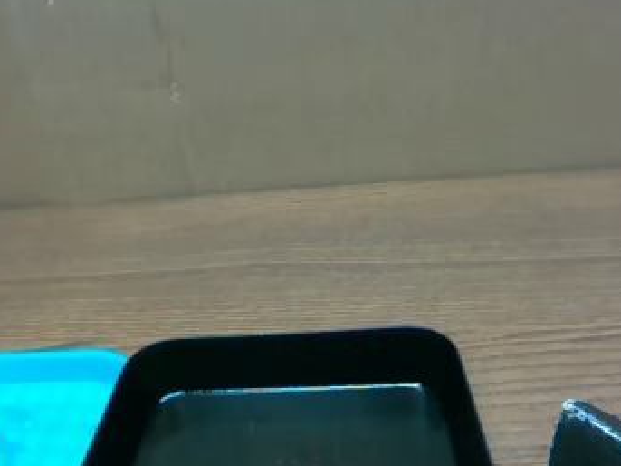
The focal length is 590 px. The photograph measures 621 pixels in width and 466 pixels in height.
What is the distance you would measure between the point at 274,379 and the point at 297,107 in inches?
12.75

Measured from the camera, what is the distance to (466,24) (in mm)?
555

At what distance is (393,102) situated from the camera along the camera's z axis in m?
0.593

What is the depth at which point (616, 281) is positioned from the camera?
44.1cm

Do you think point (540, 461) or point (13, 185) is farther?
point (13, 185)

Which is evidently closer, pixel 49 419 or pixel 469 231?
pixel 49 419

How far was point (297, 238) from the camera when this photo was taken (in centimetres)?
54.1

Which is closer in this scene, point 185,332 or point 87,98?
point 185,332

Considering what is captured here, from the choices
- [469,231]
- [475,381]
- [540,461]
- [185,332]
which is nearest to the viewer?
[540,461]

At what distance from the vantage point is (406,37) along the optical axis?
0.561 meters

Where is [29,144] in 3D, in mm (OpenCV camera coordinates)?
(-311, -98, 625)

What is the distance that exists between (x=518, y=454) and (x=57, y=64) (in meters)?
0.535

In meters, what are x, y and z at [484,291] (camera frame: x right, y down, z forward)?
(0.126, 0.042, 0.442)

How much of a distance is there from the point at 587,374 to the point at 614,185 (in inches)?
11.22

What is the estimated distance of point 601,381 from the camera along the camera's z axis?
35.4cm

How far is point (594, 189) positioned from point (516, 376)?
0.287 meters

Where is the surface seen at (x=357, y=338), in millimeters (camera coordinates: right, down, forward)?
(26, 61, 346)

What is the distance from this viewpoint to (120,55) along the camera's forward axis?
0.572 m

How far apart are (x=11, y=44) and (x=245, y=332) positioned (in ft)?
1.297

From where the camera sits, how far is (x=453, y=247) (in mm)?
501

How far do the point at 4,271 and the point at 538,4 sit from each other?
552 mm

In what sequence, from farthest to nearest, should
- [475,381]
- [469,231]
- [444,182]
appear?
[444,182] → [469,231] → [475,381]

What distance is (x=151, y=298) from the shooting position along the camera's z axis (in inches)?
18.53
